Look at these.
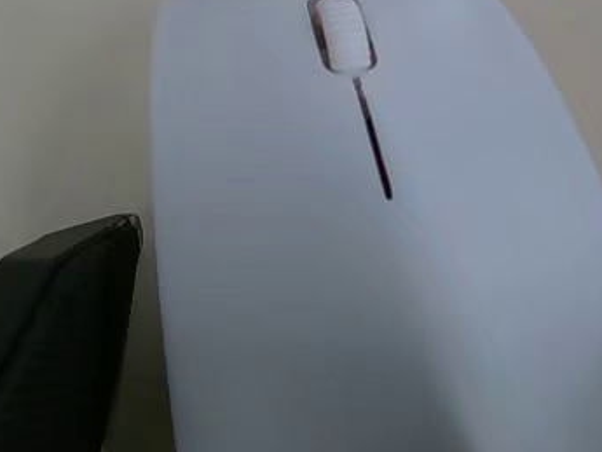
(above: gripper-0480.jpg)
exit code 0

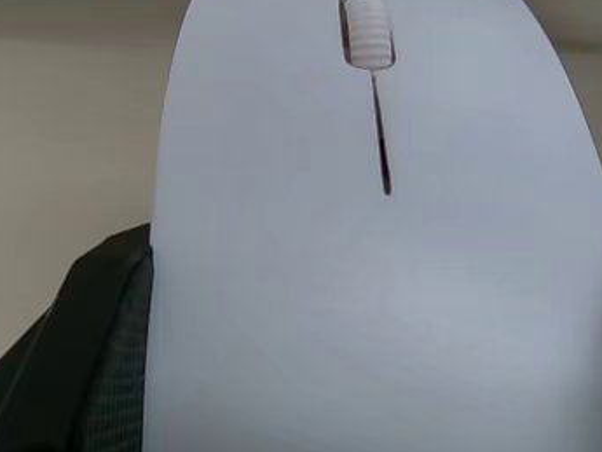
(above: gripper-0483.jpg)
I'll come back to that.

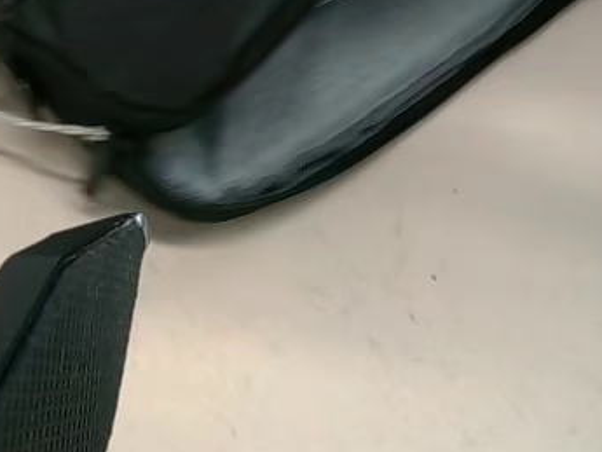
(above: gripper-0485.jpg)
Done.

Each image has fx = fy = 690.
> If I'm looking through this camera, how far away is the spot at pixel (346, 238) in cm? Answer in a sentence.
From the viewpoint of this photo, the spot at pixel (346, 238) is 23.8 centimeters away.
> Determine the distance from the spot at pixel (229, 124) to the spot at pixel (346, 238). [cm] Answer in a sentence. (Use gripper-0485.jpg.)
The straight-line distance between the spot at pixel (229, 124) and the spot at pixel (346, 238) is 5.9 centimeters.
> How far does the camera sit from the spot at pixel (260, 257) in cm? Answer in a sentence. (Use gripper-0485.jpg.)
Looking through the camera, the spot at pixel (260, 257) is about 23.7 centimeters away.
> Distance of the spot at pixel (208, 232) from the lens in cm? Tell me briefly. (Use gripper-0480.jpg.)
The depth of the spot at pixel (208, 232) is 7.8 centimeters.
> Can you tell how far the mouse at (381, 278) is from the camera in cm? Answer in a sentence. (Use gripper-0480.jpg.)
From the lens, the mouse at (381, 278) is about 7.3 centimeters away.
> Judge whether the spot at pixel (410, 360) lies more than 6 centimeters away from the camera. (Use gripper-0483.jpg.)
yep
